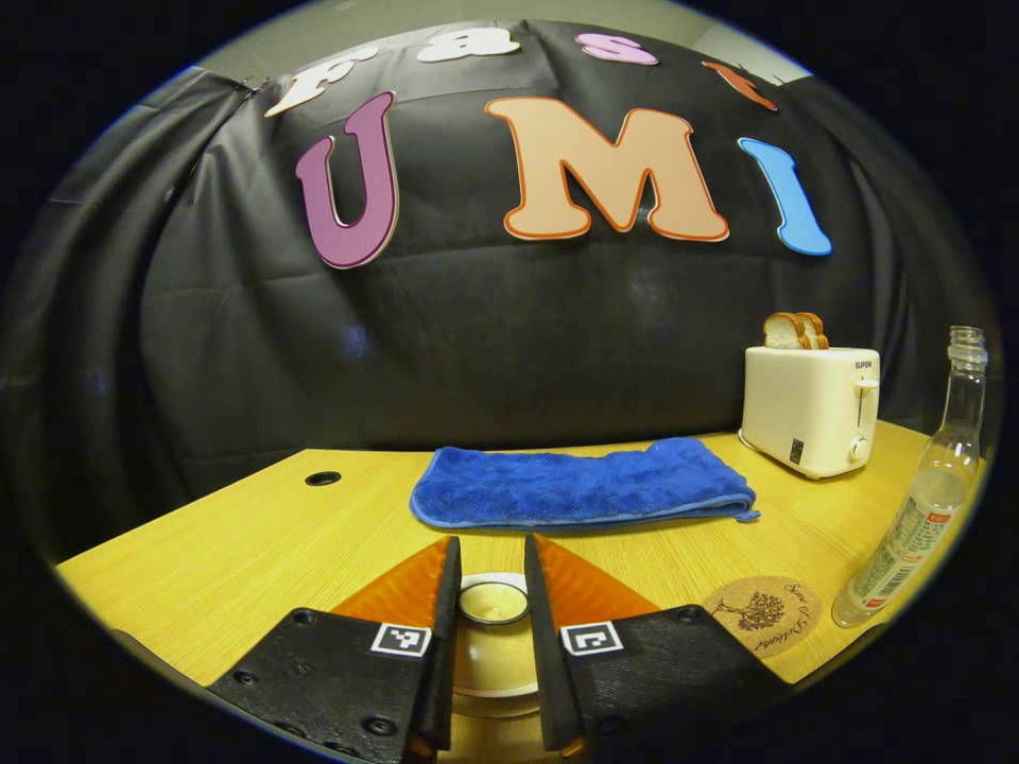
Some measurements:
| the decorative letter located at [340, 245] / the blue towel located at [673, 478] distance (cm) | 54.6 |
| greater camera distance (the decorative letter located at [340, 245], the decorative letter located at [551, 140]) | decorative letter located at [340, 245] |
